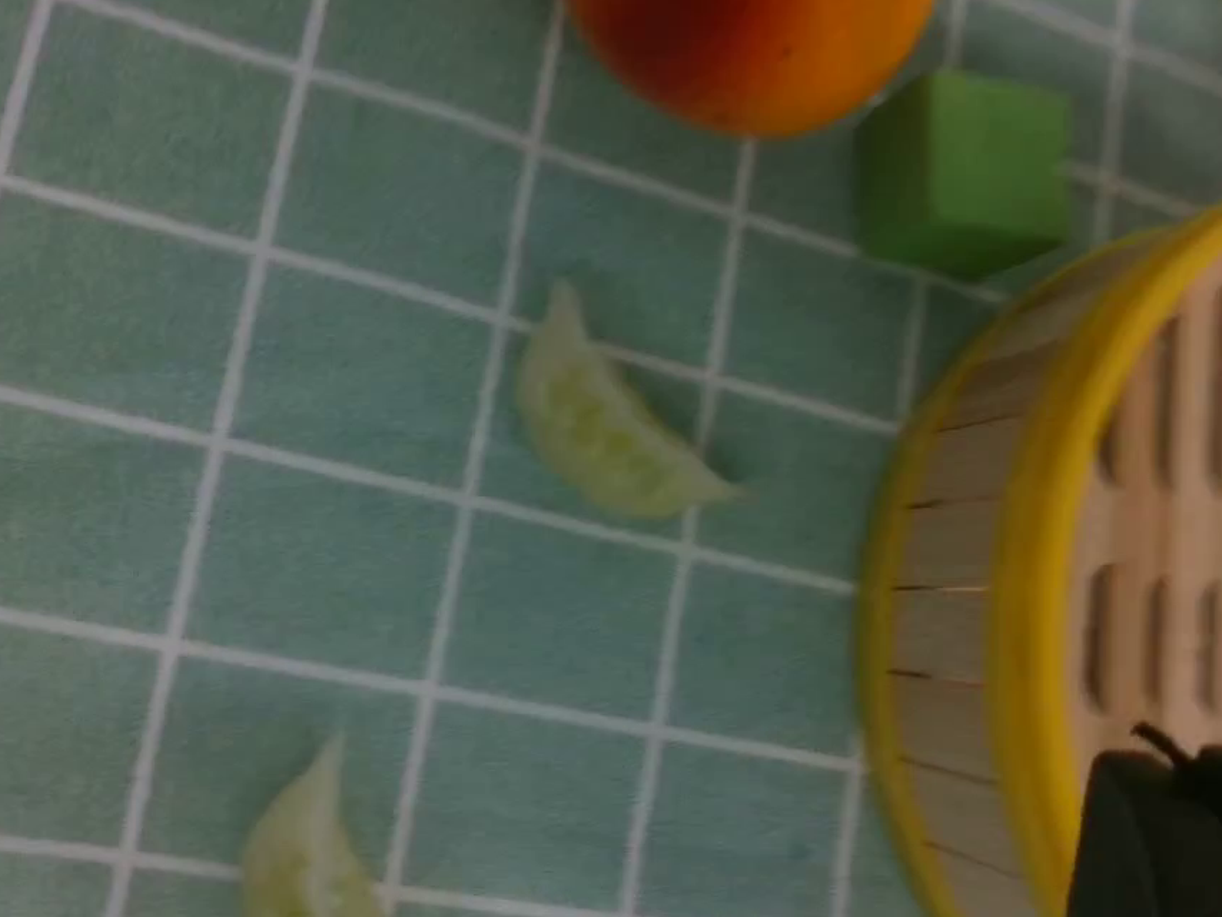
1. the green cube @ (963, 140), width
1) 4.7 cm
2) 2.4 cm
1
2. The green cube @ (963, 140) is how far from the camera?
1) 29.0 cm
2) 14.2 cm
1
